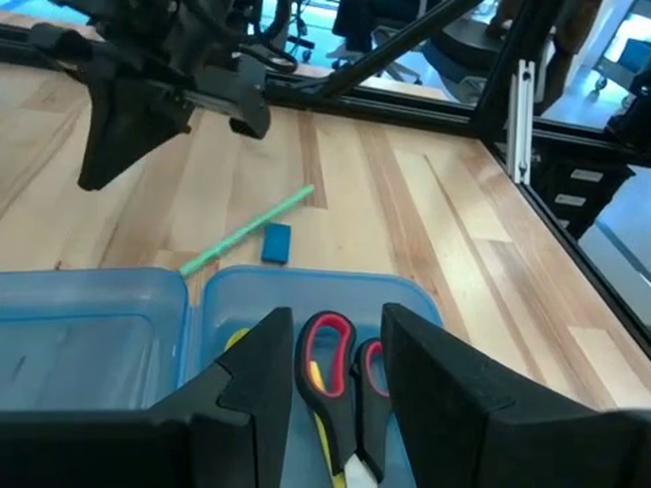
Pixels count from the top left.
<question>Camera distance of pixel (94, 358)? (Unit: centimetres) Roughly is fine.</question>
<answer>23 cm</answer>
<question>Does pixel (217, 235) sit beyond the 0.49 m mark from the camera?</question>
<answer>no</answer>
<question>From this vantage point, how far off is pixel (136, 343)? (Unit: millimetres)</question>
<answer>242 mm</answer>
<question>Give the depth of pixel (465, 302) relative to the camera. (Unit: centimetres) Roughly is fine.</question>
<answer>34 cm</answer>
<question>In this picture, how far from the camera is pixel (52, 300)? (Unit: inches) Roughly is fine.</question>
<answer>9 in</answer>
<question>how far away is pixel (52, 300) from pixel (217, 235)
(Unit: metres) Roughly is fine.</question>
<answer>0.13 m</answer>
